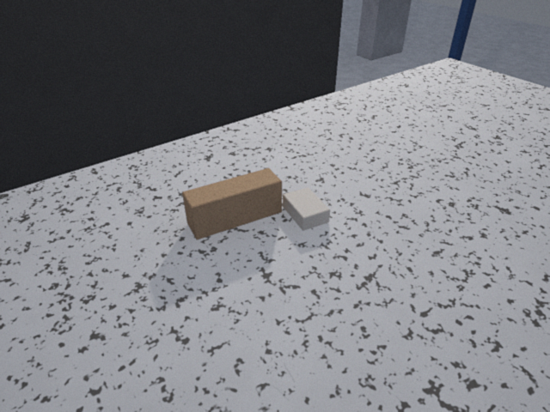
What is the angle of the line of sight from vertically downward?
53°.
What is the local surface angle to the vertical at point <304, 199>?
90°.
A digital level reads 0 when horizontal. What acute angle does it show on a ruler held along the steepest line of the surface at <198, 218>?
90°.
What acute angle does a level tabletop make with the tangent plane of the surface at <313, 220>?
89°.
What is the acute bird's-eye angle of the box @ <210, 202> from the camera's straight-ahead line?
62°.
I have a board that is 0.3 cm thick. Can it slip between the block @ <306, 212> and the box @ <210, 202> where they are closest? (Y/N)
Y.
